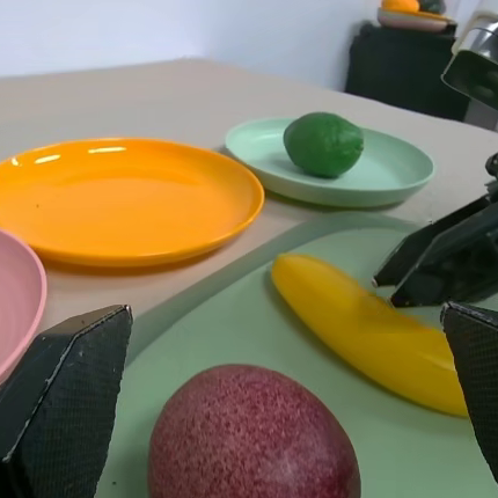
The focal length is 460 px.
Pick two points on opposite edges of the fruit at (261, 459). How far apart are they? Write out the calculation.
True size ≈ 5.9 cm
Endpoints: (148, 459), (356, 459)
Size in the image = 356 - 148 = 208 px
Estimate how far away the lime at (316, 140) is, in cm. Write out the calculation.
True size ≈ 6.9 cm
Endpoints: (289, 125), (355, 163)
Size in the image = √((355 - 289)² + (163 - 125)²) = 76 px
Distance from the camera = focal length × true size / size in the image = 460 × 6.9 / 76 = 41.8 cm
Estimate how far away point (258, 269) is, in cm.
28.1
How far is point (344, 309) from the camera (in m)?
0.222
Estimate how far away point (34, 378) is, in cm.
6.6
